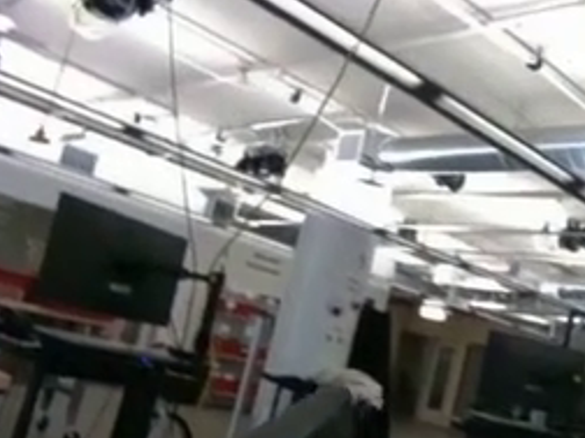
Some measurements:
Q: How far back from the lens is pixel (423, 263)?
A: 446.4 cm.
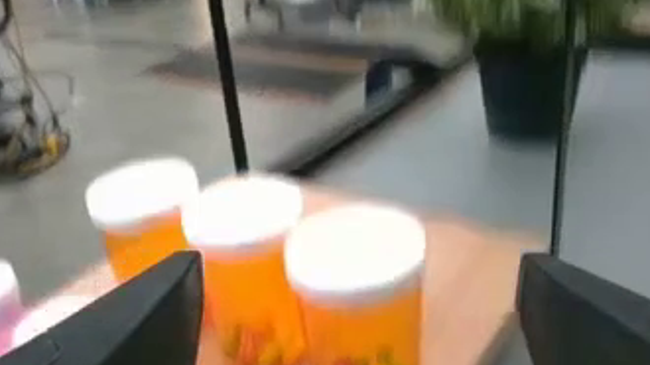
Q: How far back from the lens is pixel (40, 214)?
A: 227.6 cm.
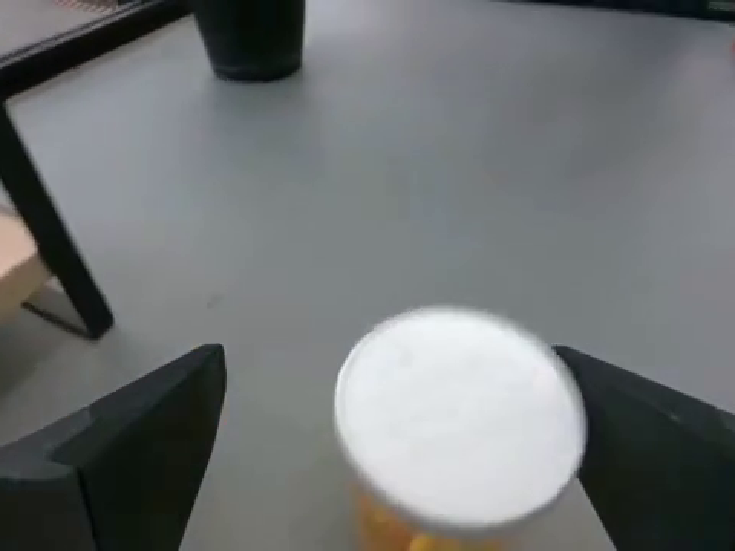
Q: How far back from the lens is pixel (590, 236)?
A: 22.4 cm.
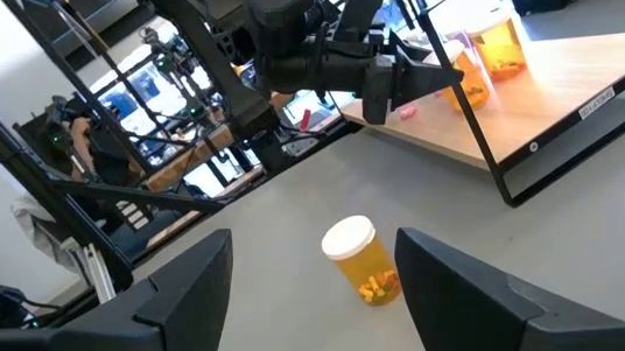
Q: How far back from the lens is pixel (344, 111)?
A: 71.9 cm.
